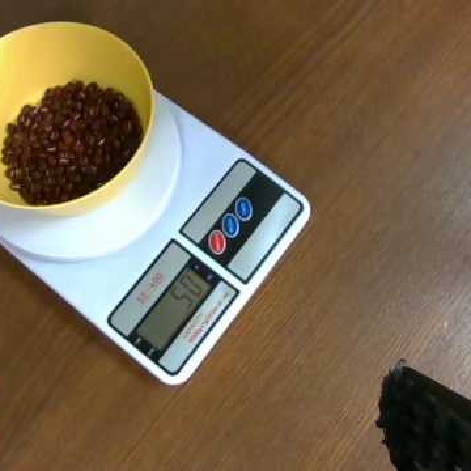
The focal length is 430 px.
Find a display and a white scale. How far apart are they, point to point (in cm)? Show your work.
Display: pixel (183, 296), depth ≈ 27.1 cm
White scale: pixel (157, 262), depth ≈ 27.4 cm
Difference in the image plane ≈ 2.7 cm
Depth difference = 27.4 - 27.1 = 0.3 cm
Straight-line distance = √(difference in the image plane² + depth difference²) = √(2.7² + 0.3²) = 2.7 cm
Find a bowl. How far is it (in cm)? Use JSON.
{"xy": [47, 54], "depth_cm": 26.6}
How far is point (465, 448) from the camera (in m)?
0.071
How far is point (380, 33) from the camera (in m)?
0.342
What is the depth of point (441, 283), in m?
0.285
